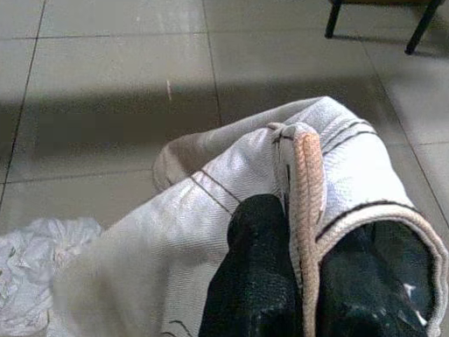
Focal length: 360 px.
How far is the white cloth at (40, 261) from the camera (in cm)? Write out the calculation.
True size ≈ 23.4 cm
Edges: (35, 331), (44, 219)
Apparent size = √((44 − 35)² + (331 − 219)²) = 112 px
Distance from the camera = focal length × true size / apparent size = 360 × 23.4 / 112 = 75.2 cm
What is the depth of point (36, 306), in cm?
69.3
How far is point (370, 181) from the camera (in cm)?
7.5
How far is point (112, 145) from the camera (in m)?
0.916
